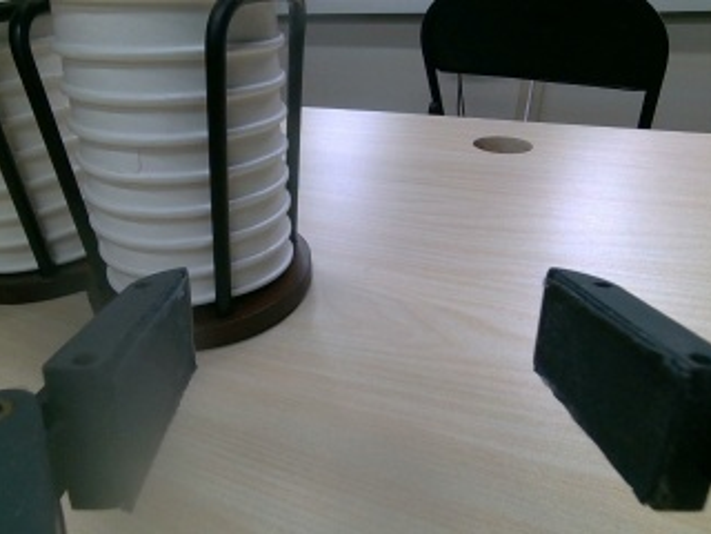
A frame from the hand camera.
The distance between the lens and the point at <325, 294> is 23.4 cm.
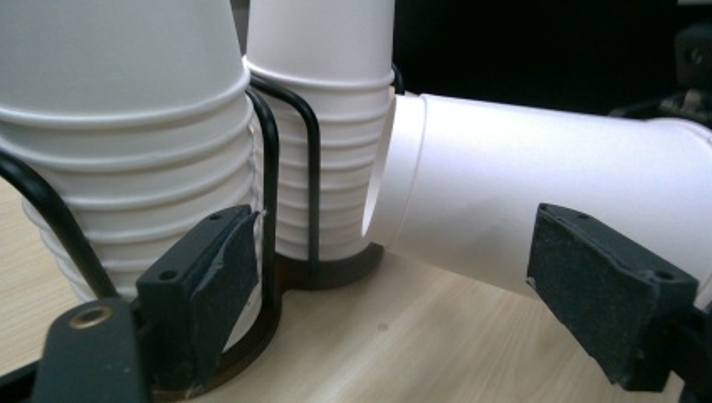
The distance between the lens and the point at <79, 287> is 14.8 cm.
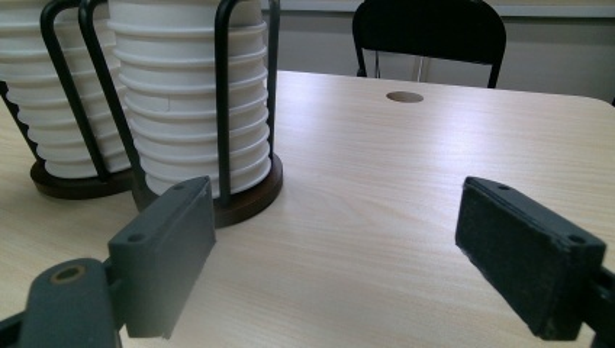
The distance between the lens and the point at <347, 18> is 143.2 cm.
